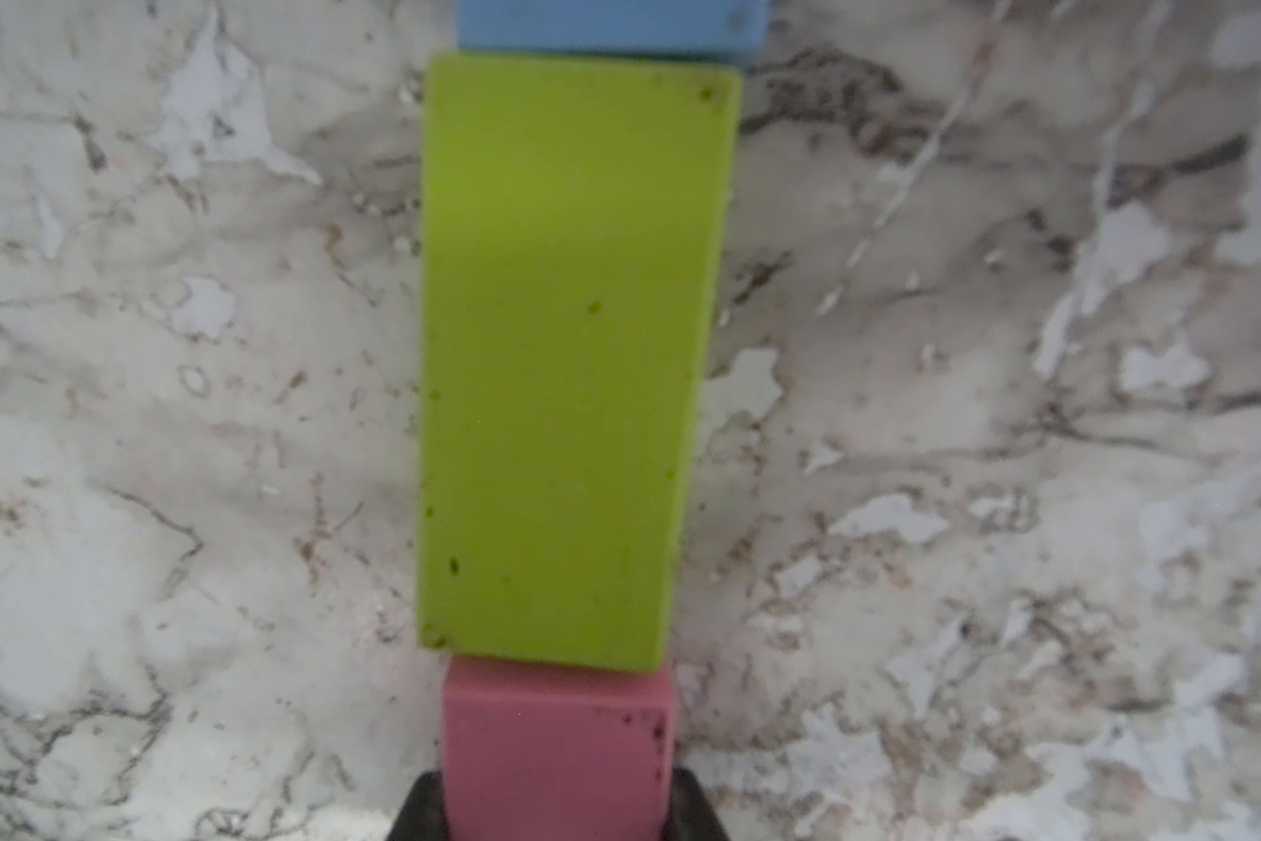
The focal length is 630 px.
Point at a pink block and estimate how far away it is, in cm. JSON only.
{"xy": [556, 760], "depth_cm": 7.6}
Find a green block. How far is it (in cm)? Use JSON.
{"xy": [575, 175], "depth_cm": 6.1}
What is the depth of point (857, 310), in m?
0.077
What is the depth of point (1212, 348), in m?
0.076
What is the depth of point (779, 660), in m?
0.091
